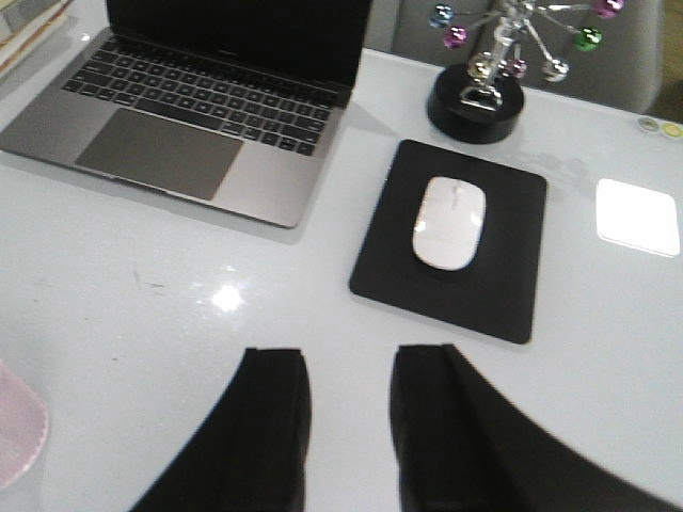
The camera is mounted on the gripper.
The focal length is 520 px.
Estimate the camera's range to the surface at (94, 422).
1. 0.377 meters 2. 0.175 meters 3. 0.813 meters
1
Estimate the camera's range to the surface at (625, 22).
1. 0.671 meters 2. 0.306 meters
1
Estimate the camera's range to the surface at (215, 478).
1. 0.152 meters 2. 0.037 meters 3. 0.075 meters
3
Estimate the camera's range to the surface at (566, 232).
1. 0.528 meters 2. 2.399 meters 3. 1.126 meters 4. 5.112 meters
1
Estimate the camera's range to the surface at (494, 242).
1. 1.072 meters 2. 0.508 meters 3. 0.241 meters
2
Estimate the camera's range to the surface at (83, 451).
1. 0.646 meters 2. 0.365 meters
2
Give me the depth of the surface at (558, 101).
1. 0.647 meters 2. 0.318 meters
1
Work out how far the surface at (83, 451) is from the surface at (494, 242).
1. 0.257 meters 2. 0.384 meters 3. 0.575 meters
2
